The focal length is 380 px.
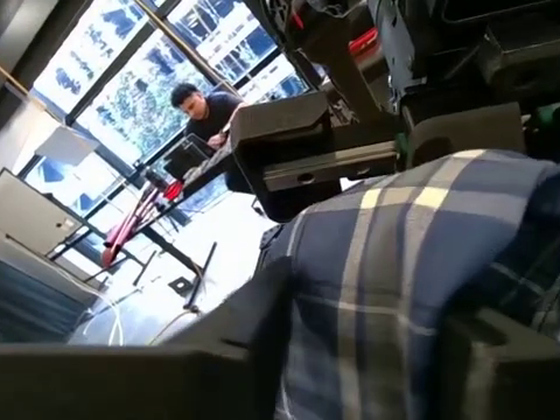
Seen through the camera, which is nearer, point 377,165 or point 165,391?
point 165,391

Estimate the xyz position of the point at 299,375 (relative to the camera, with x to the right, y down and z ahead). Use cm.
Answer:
(0.5, 4.3, 9.7)

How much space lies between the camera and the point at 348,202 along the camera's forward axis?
0.097 meters

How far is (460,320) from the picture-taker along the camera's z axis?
0.211 feet

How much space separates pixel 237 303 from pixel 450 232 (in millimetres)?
46

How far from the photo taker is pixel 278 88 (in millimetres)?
3367

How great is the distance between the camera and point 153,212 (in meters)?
2.863

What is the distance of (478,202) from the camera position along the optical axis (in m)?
0.075

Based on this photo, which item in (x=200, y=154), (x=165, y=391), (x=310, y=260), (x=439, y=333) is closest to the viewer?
(x=165, y=391)

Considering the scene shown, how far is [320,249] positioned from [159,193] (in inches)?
119.41

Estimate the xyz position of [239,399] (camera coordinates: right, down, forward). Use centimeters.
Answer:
(-0.7, 3.1, 6.2)

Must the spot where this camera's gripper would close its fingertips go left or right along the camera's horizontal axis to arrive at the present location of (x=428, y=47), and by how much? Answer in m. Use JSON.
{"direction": "right", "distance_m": 0.032}

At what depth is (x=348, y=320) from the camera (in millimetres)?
85

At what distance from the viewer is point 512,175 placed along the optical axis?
77 millimetres

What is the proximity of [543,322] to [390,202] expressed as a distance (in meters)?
0.044

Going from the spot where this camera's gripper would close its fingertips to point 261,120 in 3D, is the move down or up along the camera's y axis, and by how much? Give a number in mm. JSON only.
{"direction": "up", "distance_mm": 49}

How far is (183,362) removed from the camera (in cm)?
4.5

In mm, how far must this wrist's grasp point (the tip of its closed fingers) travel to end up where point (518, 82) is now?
81

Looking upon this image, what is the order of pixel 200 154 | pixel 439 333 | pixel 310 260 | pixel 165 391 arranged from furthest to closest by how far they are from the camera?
pixel 200 154, pixel 310 260, pixel 439 333, pixel 165 391

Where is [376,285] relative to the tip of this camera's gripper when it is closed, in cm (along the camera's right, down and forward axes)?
(0.6, -0.3, -2.6)

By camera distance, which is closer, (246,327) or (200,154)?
(246,327)

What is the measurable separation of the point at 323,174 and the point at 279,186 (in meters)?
0.016

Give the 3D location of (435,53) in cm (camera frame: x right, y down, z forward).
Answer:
(5.0, -5.0, 11.8)

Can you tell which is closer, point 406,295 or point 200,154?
point 406,295

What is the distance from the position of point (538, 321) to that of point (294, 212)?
0.082 metres

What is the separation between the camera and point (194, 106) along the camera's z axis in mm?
2970

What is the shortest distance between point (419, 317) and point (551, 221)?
43 mm
